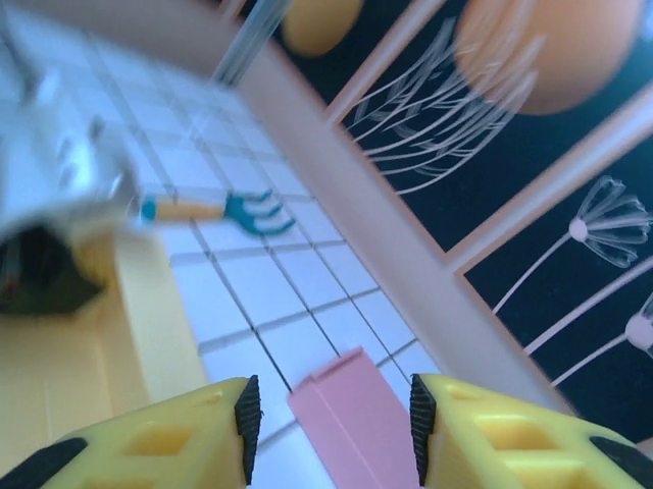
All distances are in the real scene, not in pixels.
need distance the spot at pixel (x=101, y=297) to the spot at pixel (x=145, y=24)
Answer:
about 0.604 metres
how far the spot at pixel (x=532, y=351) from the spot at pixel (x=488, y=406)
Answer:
about 0.594 metres
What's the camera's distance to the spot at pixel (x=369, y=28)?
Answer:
about 0.698 metres
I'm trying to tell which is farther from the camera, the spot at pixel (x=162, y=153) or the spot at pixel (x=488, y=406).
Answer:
the spot at pixel (x=162, y=153)
